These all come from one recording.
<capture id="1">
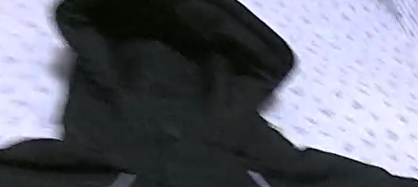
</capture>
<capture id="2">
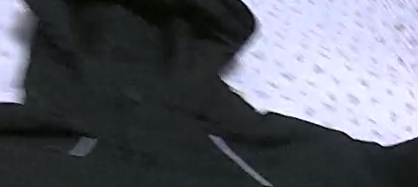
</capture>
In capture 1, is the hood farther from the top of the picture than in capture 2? yes
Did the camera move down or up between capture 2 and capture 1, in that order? up
